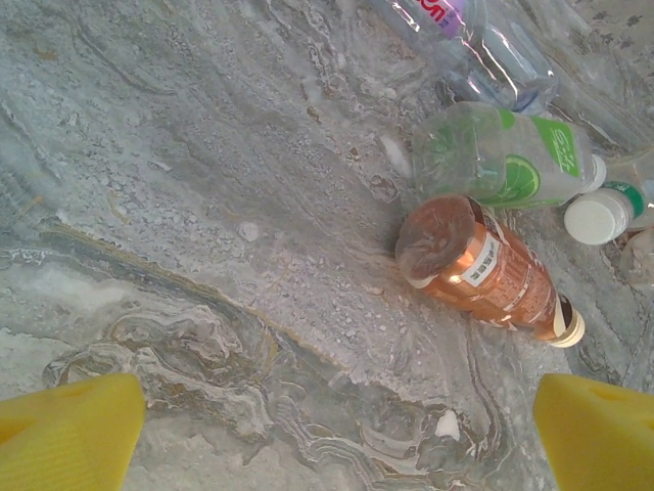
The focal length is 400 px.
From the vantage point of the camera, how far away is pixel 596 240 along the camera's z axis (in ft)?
1.026

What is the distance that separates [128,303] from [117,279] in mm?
12

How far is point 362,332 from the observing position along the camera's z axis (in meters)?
0.238

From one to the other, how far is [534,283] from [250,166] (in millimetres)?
172

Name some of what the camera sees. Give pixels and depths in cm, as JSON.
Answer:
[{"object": "green-labelled bottle", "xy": [501, 159], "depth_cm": 22.8}, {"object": "orange-brown bottle", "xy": [480, 265], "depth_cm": 20.1}]

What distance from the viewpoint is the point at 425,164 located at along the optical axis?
25.6cm

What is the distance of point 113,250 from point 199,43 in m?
0.117

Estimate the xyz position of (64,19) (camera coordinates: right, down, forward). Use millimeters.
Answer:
(-123, -104, 183)

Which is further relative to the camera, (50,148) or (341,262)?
(341,262)

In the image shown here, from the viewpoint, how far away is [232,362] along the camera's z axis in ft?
0.657

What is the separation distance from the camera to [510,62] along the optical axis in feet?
0.877

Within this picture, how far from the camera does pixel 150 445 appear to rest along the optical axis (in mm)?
179

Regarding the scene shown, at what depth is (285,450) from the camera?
20.8cm

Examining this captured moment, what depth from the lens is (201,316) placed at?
0.196m

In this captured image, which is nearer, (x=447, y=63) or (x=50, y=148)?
(x=50, y=148)

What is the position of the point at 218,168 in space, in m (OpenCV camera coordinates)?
(-0.059, -0.040, 0.208)

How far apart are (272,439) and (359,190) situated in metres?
0.148

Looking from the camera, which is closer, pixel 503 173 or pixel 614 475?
pixel 614 475
